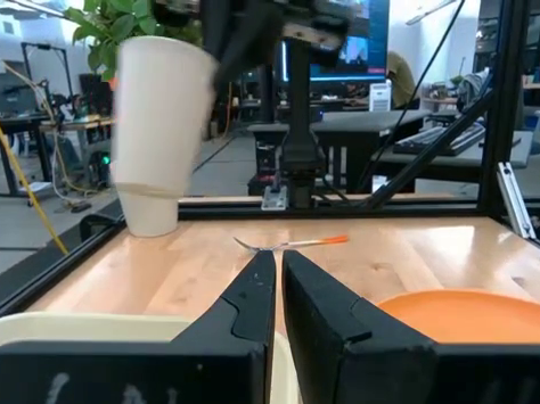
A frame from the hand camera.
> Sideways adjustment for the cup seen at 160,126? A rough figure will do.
For the cup seen at 160,126: 7 cm to the left.
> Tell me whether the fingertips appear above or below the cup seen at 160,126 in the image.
The fingertips appear below the cup seen at 160,126 in the image.
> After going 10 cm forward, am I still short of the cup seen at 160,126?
yes
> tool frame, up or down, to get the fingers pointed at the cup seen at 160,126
To aim directly at the cup seen at 160,126, the end effector must shift, in its own frame, up.
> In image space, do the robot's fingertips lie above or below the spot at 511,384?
In the camera image, the robot's fingertips are above the spot at 511,384.
